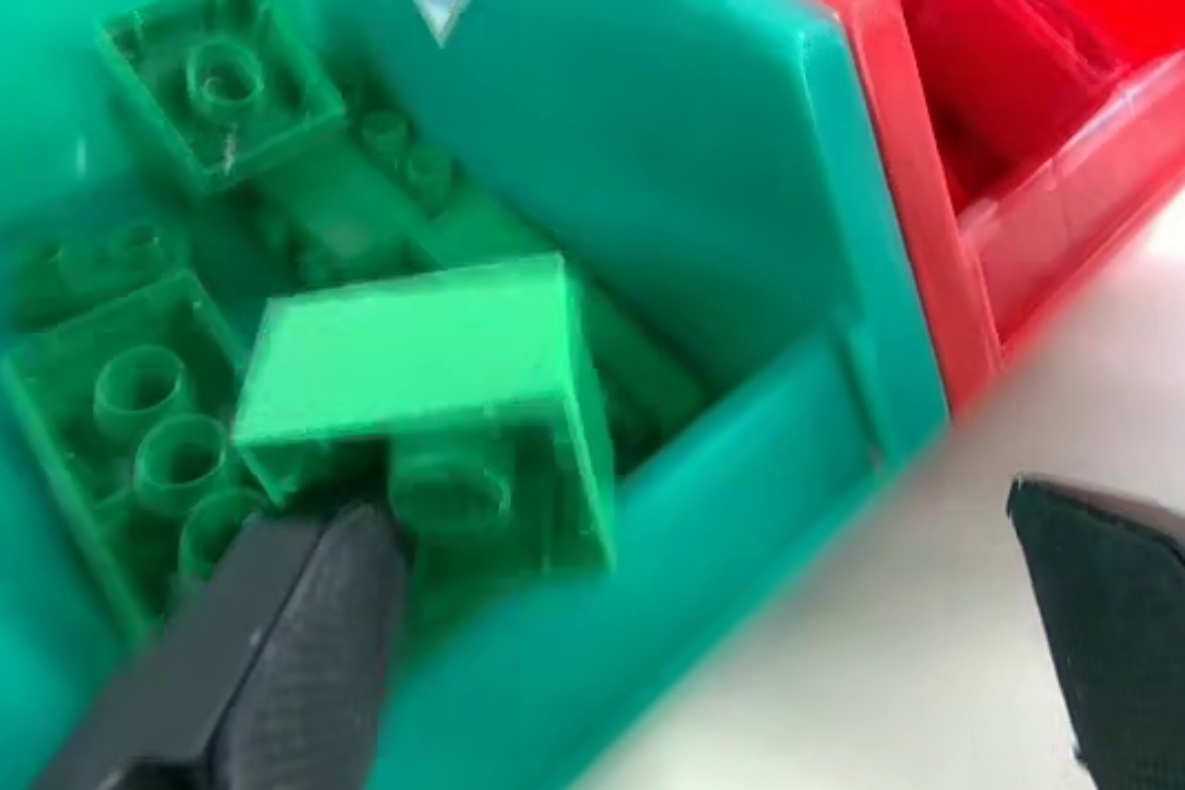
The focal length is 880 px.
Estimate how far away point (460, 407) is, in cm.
8.5
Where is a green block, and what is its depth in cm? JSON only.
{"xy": [205, 61], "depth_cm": 15.8}
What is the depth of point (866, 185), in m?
0.111
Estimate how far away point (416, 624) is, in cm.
9.7
